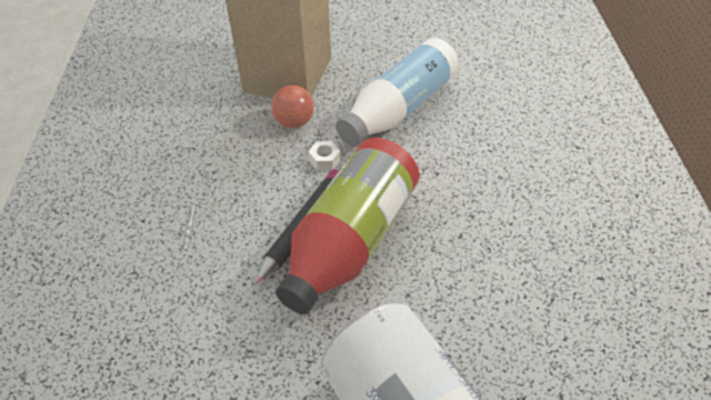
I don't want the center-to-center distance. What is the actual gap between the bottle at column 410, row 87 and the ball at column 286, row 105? Roughly 0.033 m
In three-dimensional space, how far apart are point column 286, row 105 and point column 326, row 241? Roughly 0.187 m
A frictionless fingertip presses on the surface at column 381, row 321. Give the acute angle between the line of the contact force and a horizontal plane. Roughly 83°
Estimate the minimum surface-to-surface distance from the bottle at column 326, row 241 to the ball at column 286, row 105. Roughly 0.079 m
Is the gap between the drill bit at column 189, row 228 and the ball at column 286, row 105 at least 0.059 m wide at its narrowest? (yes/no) Yes
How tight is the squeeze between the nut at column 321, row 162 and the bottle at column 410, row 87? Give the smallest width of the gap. Roughly 0.010 m
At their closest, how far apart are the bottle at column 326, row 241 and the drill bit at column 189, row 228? Roughly 0.097 m
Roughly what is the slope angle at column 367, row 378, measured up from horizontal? Roughly 37°
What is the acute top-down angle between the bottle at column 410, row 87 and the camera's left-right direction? Roughly 50°
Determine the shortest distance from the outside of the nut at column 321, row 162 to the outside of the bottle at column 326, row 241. Roughly 0.028 m
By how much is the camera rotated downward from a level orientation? Roughly 49°
